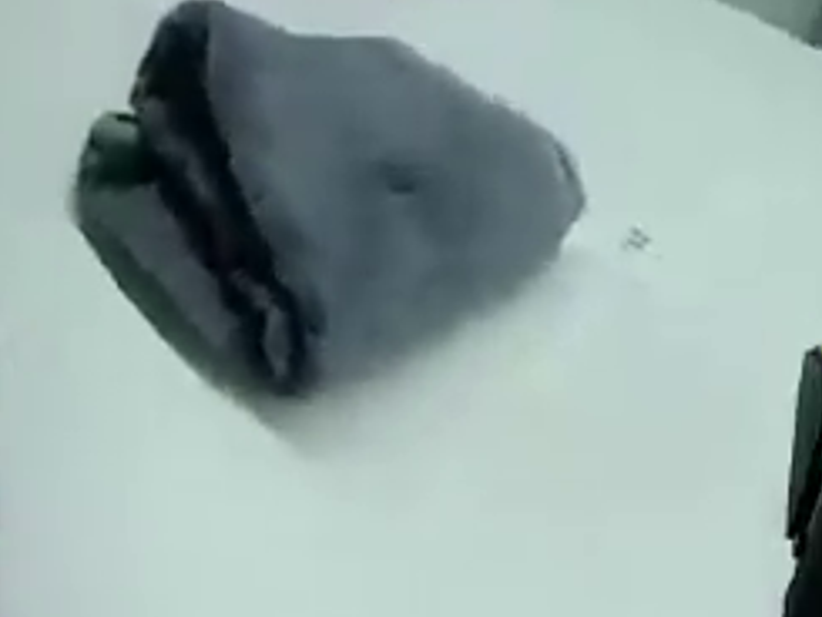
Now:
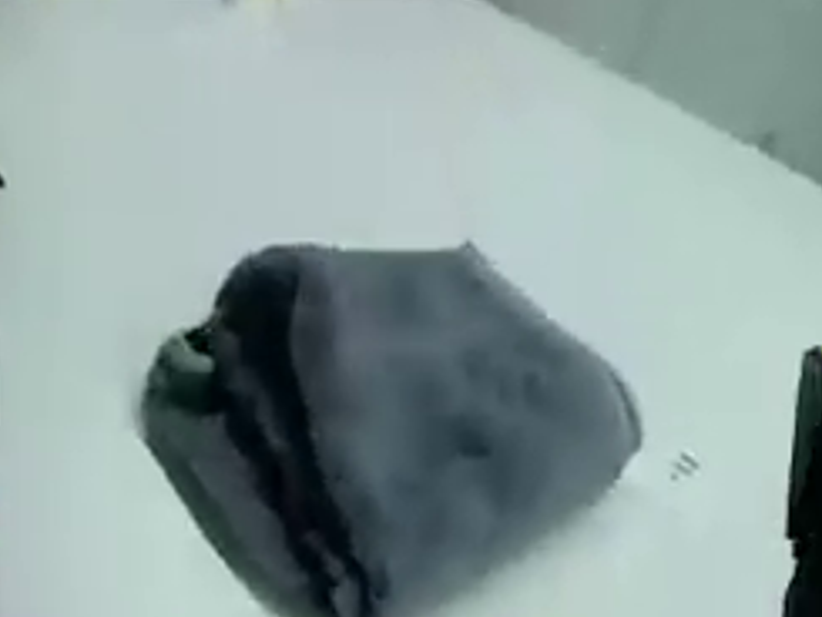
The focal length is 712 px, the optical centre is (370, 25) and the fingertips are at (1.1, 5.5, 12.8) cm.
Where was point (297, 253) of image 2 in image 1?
[207, 6]
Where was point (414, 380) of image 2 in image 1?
[336, 125]
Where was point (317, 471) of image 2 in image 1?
[242, 205]
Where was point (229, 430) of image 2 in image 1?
[162, 196]
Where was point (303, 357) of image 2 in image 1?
[218, 91]
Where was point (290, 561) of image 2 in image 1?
[221, 312]
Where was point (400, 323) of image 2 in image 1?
[322, 83]
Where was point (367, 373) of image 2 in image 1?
[287, 111]
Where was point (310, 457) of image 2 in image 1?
[235, 194]
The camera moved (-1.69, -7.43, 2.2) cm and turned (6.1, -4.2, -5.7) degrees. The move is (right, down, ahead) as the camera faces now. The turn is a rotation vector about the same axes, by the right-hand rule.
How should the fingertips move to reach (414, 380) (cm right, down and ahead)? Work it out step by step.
Match in image 1: (336, 125)
Lens distortion: too large to triangulate
Depth by eye ~ 26.3 cm
Right of the camera ~ 1.8 cm
Down from the camera ~ 14.4 cm
From the fingertips = (right, down, depth) - fingertips = (1.8, 14.4, 26.3) - (1.1, 5.5, 12.8) = (0.7, 8.9, 13.5) cm
Would closing now pinch that exact spot? no
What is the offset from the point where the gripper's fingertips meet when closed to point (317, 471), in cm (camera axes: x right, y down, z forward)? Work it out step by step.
Match in image 1: (242, 205)
Lens distortion: too large to triangulate
Depth by eye ~ 22.1 cm
Right of the camera ~ -1.9 cm
Down from the camera ~ 16.2 cm
From the fingertips = (right, down, depth) - fingertips = (-1.9, 16.2, 22.1) - (1.1, 5.5, 12.8) = (-3.0, 10.7, 9.3) cm
Would closing now pinch that exact spot? no
